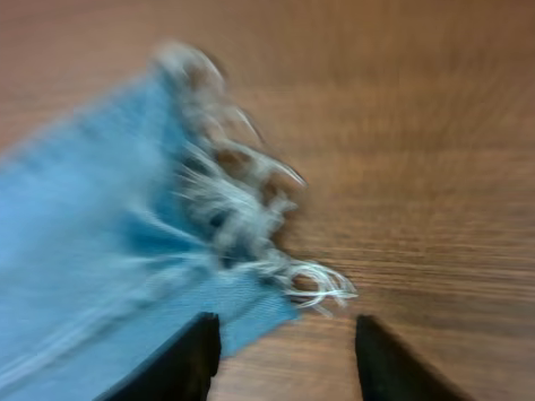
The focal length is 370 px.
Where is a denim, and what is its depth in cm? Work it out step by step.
Location: (68, 284)
Opposite edges: (5, 156), (124, 375)
Size in pixels = sqrt((124 - 5)**2 + (375 - 156)**2) = 249 px
Actual size ~ 12.9 cm
Depth = focal length * actual size / size in pixels = 370 * 12.9 / 249 = 19.2 cm
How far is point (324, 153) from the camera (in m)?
0.14
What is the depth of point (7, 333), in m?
0.20
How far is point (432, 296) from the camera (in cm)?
13.4
